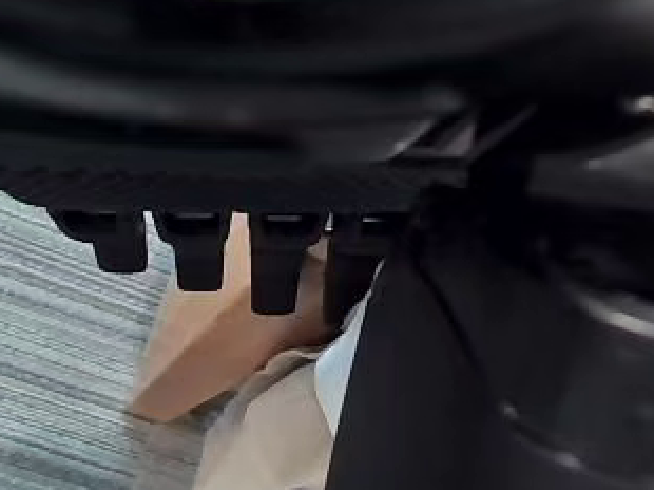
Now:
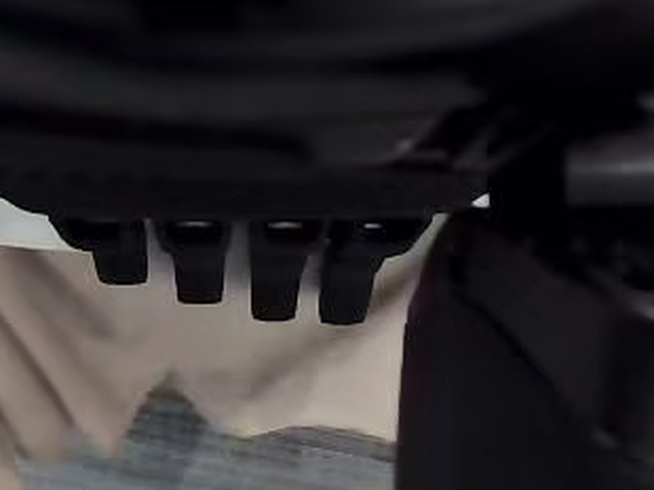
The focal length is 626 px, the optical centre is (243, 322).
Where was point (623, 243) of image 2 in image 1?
on the gripper
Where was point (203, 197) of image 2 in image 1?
on the gripper
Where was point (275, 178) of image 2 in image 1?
on the gripper
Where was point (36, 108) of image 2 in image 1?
on the gripper
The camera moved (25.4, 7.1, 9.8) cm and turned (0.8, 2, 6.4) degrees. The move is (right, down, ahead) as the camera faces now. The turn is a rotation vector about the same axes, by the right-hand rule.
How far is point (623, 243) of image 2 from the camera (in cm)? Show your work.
In image 1: it moves with the camera, so can't triangulate
Depth ≈ 4.8 cm
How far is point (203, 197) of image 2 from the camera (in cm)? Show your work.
In image 1: it moves with the camera, so can't triangulate
Depth ≈ 7.2 cm
